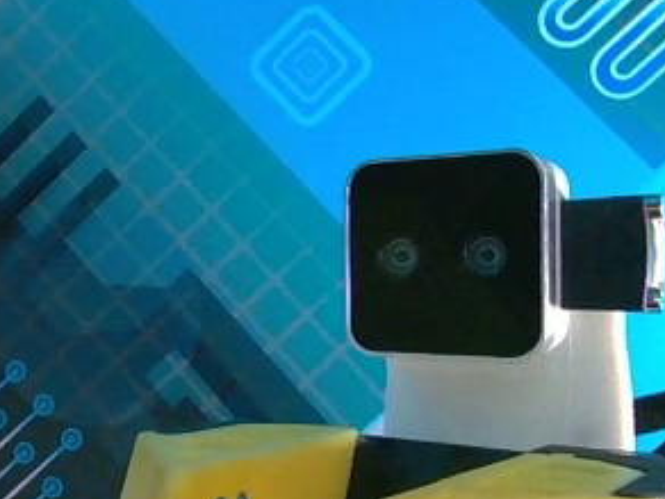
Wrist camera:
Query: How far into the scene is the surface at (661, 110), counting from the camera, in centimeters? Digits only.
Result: 68.1
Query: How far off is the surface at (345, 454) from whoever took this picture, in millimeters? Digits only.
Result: 157
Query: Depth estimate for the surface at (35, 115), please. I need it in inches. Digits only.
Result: 28.2
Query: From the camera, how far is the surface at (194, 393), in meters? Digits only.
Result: 0.693
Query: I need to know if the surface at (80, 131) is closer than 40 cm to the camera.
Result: no
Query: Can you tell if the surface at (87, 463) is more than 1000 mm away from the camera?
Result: no
